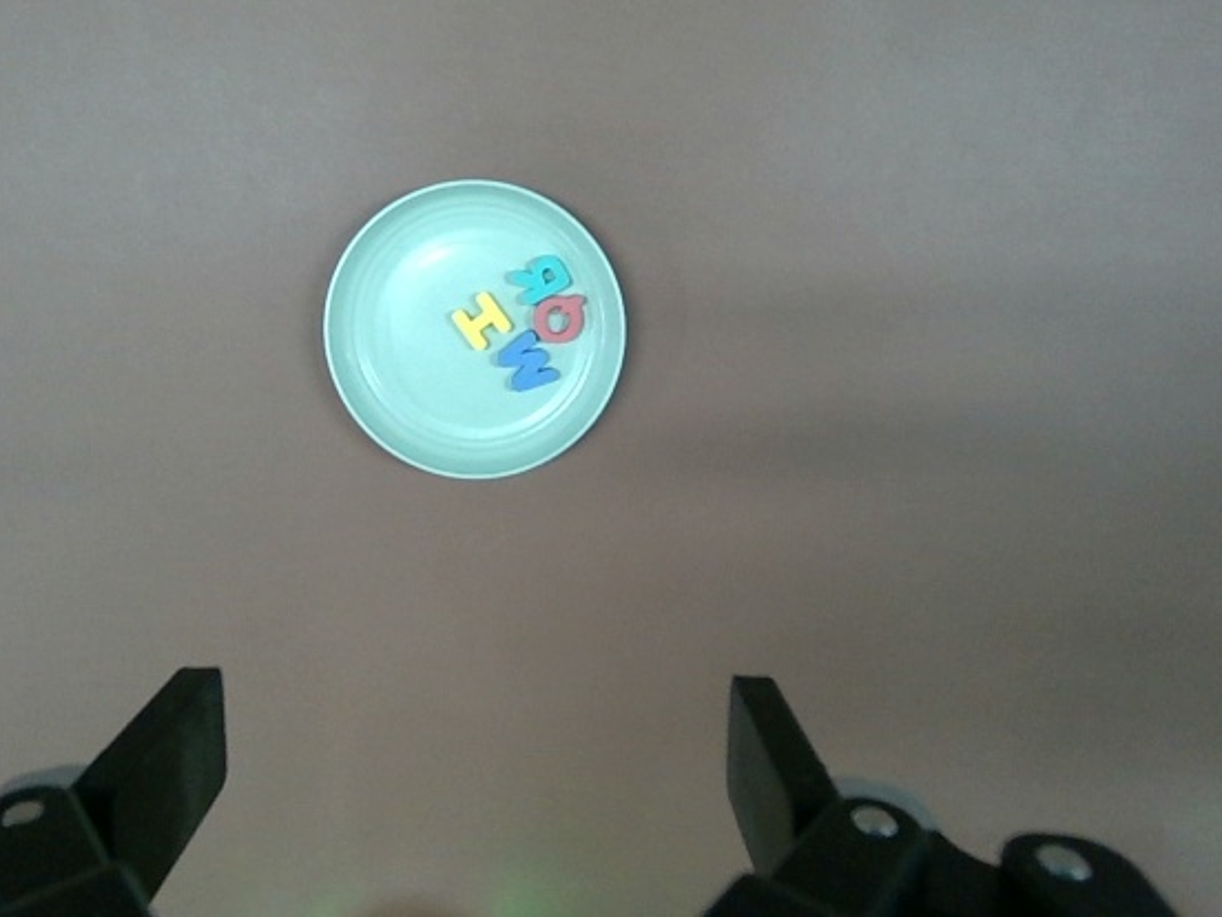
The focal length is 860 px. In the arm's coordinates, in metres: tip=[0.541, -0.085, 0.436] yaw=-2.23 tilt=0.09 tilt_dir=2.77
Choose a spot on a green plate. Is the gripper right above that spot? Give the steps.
Green plate: pixel (392, 377)
Going straight down, the gripper lands at: (499, 373)
Offset right in the image ≈ -0.074 m
Offset up in the image ≈ -0.001 m
Image right, in the arm's axes = (cos(yaw), sin(yaw)) = (cos(-2.23), sin(-2.23)) = (-0.612, -0.790)
Image up, in the arm's axes = (-sin(yaw), cos(yaw)) = (0.790, -0.612)
Move = offset right · image right + offset up · image up = -0.074 · (-0.612, -0.790) + (-0.001) · (0.790, -0.612) = (0.044, 0.059) m
Goal = tip + move = (0.541, -0.085) + (0.044, 0.059) = (0.585, -0.026) m
Length of the move = √(0.044² + 0.059²) = 0.074 m
Lined up (within 0.02 m)? 0.074 ≥ 0.02, so no
